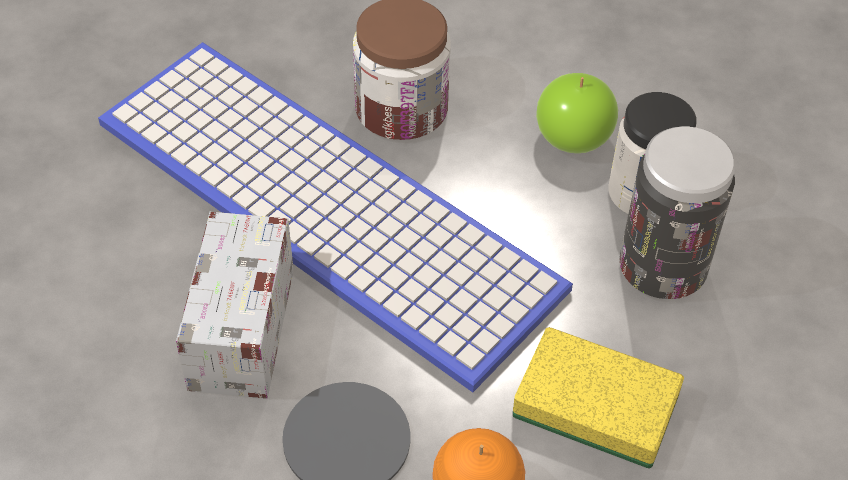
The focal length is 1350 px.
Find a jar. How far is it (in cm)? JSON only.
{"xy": [677, 212], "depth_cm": 102.1}
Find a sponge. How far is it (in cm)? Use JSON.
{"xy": [598, 397], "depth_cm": 102.1}
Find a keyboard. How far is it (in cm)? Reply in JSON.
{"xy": [342, 213], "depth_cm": 114.4}
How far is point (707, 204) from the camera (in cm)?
102.0
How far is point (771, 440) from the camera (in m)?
1.033
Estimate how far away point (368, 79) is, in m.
1.168
